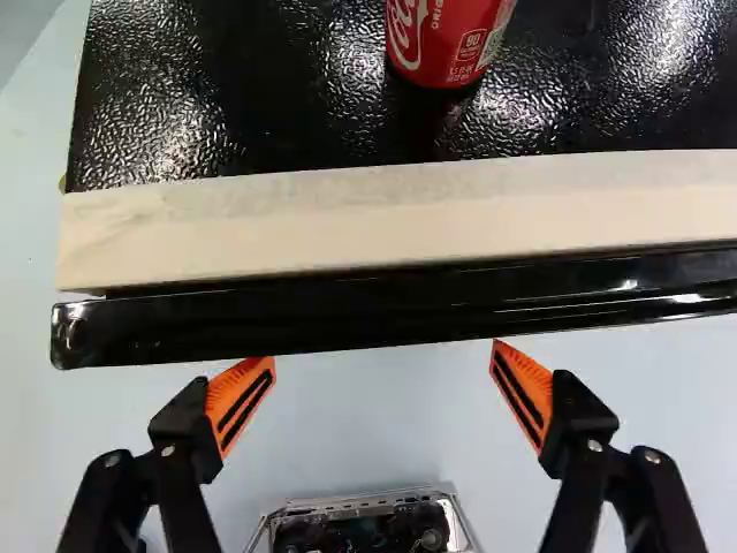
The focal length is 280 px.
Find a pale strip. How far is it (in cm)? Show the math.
Location: (232, 227)
Edges: (392, 166), (400, 264)
Span in the image = √((400 − 392)² + (264 − 166)²) = 98 px
Real span ≈ 4.9 cm
Depth = focal length × real span ÷ span in the image = 280 × 4.9 ÷ 98 = 14.0 cm
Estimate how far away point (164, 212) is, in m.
0.132
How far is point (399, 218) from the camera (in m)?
0.134
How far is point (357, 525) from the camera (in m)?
0.771
